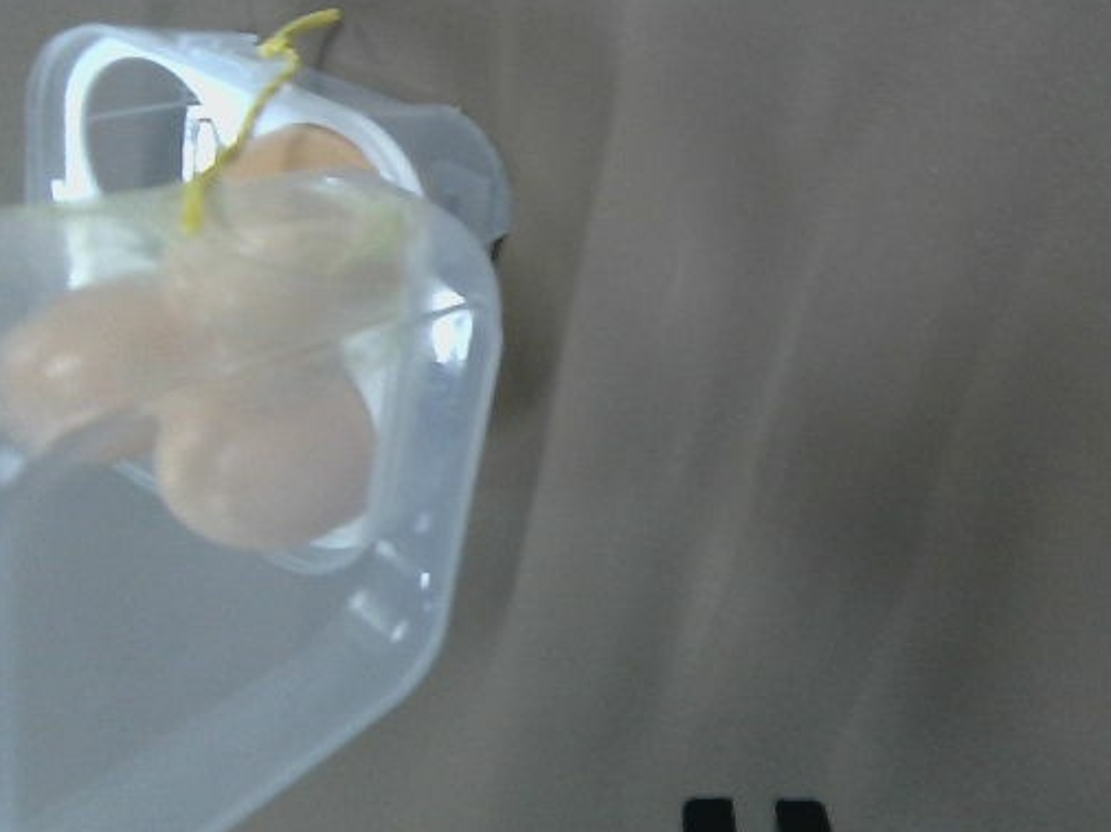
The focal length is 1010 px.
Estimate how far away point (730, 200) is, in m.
0.198
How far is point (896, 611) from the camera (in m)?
0.205
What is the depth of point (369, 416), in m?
0.208
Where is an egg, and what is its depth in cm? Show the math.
Position in the image: (262, 457)
Edge pixels: (159, 481), (373, 442)
Size in the image = √((373 − 159)² + (481 − 442)²) = 218 px
Physical size ≈ 4.1 cm
Distance from the camera = focal length × physical size / size in the image = 1010 × 4.1 / 218 = 19.0 cm
